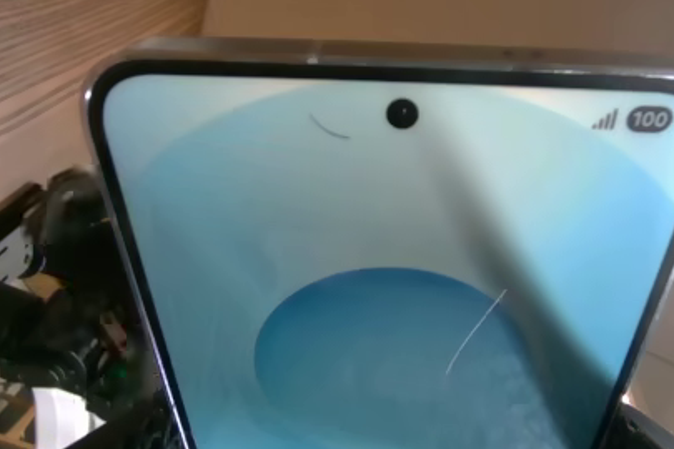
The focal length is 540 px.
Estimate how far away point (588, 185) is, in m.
0.07
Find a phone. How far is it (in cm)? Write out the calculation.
Location: (405, 210)
Opposite edges: (133, 281), (669, 281)
Span in the image = 669 - 133 = 536 px
True span ≈ 7.2 cm
Distance from the camera = focal length · true span / span in the image = 540 · 7.2 / 536 = 7.3 cm
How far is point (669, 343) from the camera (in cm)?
258.4
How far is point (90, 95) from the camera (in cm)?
6.1
